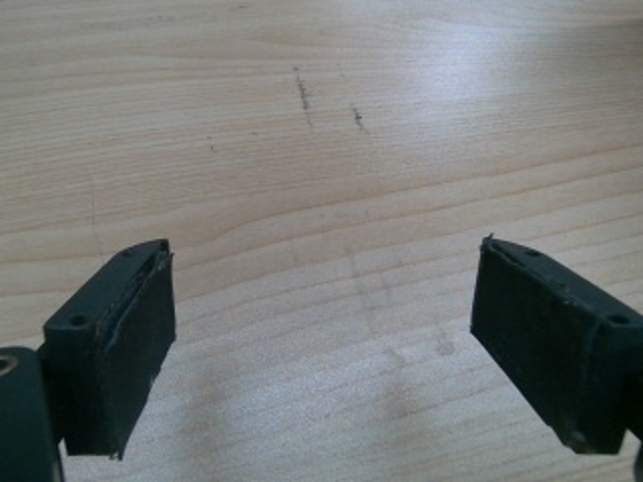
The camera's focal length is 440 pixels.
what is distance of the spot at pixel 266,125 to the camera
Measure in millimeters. Roughly 203 millimeters
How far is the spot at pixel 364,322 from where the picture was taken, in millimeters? Roughly 157 millimeters
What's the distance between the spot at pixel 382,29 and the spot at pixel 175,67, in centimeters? Roughly 11.6 centimeters
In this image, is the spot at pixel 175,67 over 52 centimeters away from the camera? No
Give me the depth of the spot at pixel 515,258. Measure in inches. Roughly 3.7 inches
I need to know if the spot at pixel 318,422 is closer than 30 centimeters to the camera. Yes
